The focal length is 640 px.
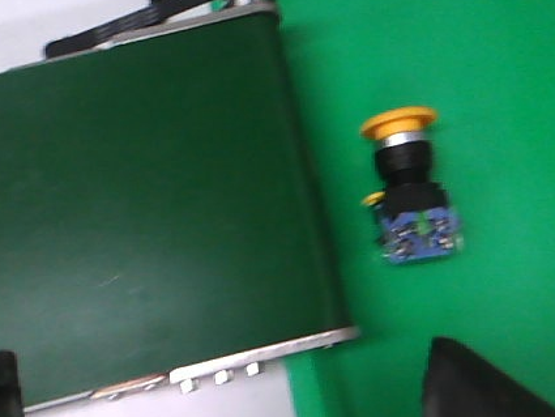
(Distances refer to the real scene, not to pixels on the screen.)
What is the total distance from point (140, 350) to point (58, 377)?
1.38 inches

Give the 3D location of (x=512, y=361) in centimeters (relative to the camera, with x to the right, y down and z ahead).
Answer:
(11.6, 7.6, 33.4)

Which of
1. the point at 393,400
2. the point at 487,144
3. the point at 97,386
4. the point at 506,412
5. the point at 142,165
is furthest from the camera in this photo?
the point at 487,144

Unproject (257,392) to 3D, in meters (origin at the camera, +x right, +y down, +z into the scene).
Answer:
(-0.010, 0.093, 0.326)

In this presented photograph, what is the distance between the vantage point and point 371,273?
344mm

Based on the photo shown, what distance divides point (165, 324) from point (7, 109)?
12.2cm

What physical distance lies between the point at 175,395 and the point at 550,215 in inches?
8.57

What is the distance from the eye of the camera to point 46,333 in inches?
10.24

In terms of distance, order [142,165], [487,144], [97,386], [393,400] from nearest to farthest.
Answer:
1. [97,386]
2. [142,165]
3. [393,400]
4. [487,144]

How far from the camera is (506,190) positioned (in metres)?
0.359

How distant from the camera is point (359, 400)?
32.5 cm

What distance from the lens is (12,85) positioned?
28.8 cm

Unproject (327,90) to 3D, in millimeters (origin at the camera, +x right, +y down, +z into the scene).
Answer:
(28, -67, 370)

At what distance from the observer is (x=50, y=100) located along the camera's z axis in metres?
0.287

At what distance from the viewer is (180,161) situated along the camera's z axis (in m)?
0.283

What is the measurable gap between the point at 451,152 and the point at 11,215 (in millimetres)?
232

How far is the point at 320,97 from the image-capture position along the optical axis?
1.210 feet

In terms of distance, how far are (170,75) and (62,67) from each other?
0.166ft

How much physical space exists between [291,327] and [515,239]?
149 millimetres

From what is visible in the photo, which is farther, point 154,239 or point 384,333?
point 384,333

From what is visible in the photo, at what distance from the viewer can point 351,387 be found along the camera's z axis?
0.326m

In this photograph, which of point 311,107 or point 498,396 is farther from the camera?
point 311,107
